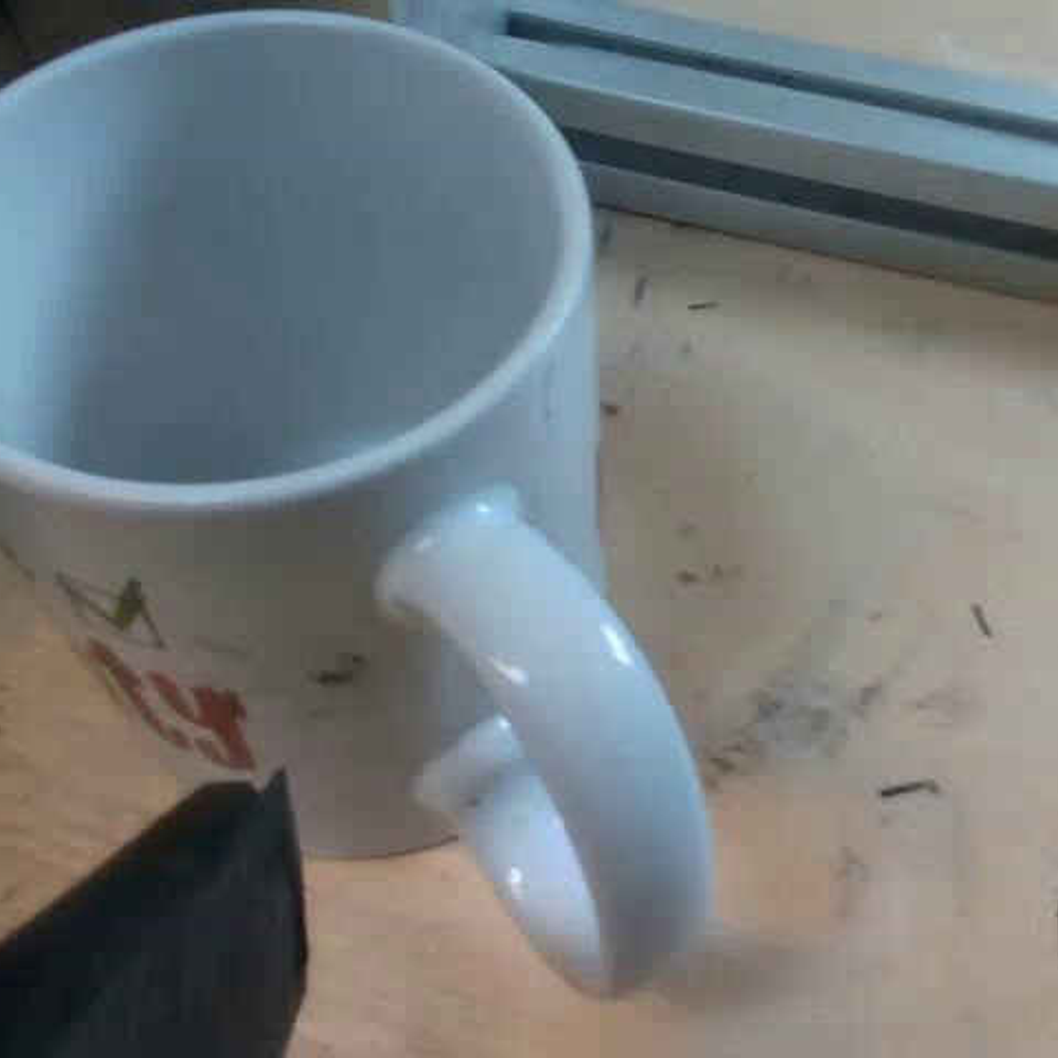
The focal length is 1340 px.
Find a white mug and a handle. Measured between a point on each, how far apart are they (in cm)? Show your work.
White mug: pixel (265, 320), depth ≈ 21.7 cm
Handle: pixel (574, 799), depth ≈ 13.9 cm
Difference in the image plane ≈ 8.3 cm
Depth difference = 21.7 - 13.9 = 7.8 cm
Total distance = √(difference in the image plane² + depth difference²) = √(8.3² + 7.8²) = 11.4 cm
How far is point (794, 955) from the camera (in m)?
0.207
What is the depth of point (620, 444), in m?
0.262
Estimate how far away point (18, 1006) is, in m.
0.076
